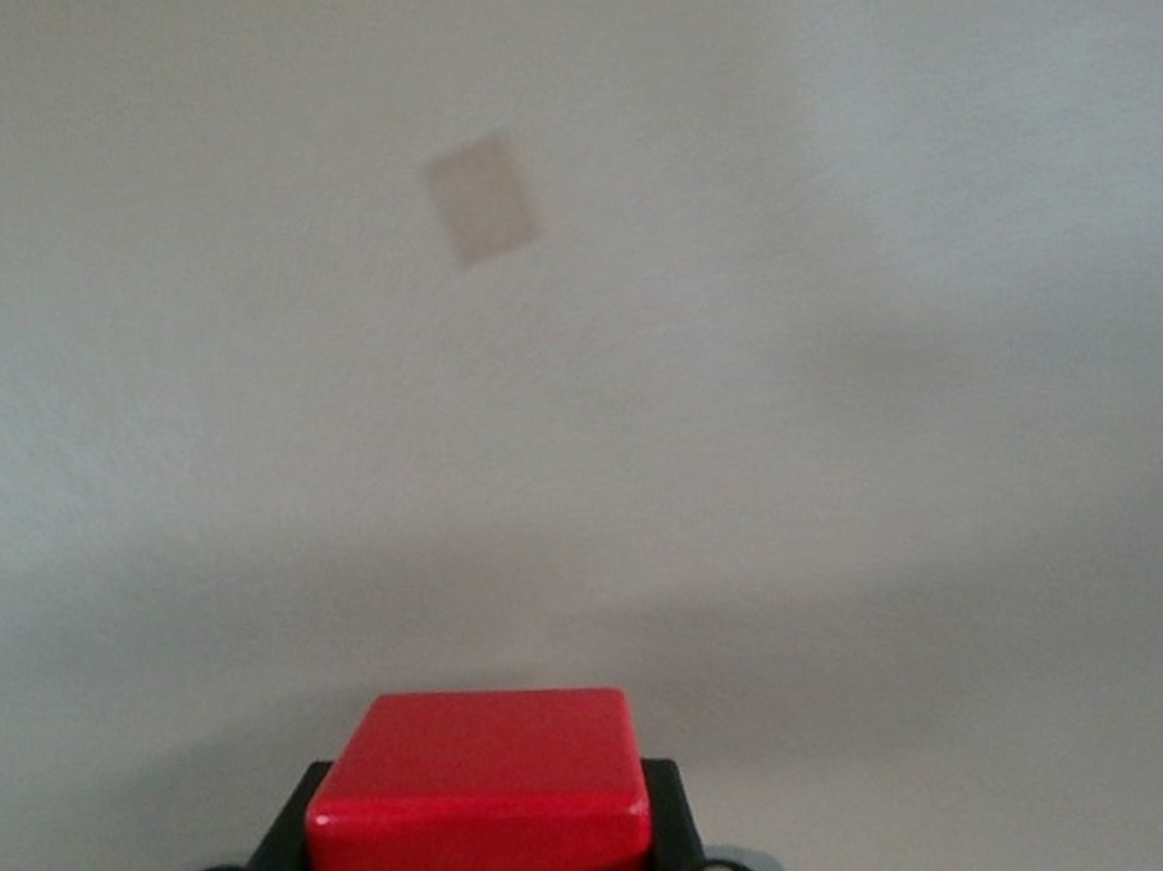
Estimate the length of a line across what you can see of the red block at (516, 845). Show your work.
Real size ≈ 4.9 cm
Opposite edges: (308, 845), (647, 845)
Size in the image = 647 − 308 = 339 px
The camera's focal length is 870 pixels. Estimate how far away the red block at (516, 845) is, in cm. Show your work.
Depth = focal length × real size ÷ size in the image = 870 × 4.9 ÷ 339 = 12.6 cm
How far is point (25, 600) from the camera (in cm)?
23.1
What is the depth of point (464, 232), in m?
0.224
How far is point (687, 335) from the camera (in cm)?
22.7
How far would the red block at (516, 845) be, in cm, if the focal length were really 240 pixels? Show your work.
Depth = focal length × real size ÷ size in the image = 240 × 4.9 ÷ 339 = 3.5 cm
